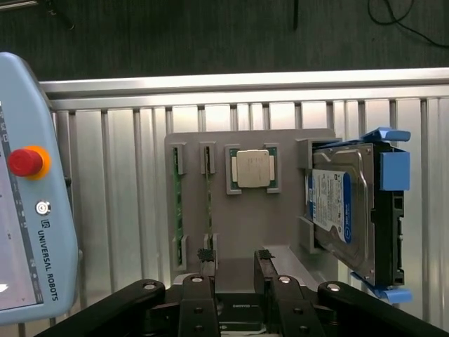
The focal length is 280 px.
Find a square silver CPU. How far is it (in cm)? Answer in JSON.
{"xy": [252, 168], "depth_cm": 32.2}
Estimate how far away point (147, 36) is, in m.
1.181
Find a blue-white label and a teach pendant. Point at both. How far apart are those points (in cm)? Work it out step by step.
Blue-white label: pixel (340, 206), depth ≈ 23.7 cm
Teach pendant: pixel (31, 210), depth ≈ 29.9 cm
Offset in the image plane ≈ 31.1 cm
Depth offset = 29.9 - 23.7 = 6.2 cm
Straight-line distance = sqrt(offset in the image plane^2 + depth offset^2) = sqrt(31.1^2 + 6.2^2) = 31.7 cm
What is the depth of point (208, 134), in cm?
33.5
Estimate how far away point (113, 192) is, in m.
0.342
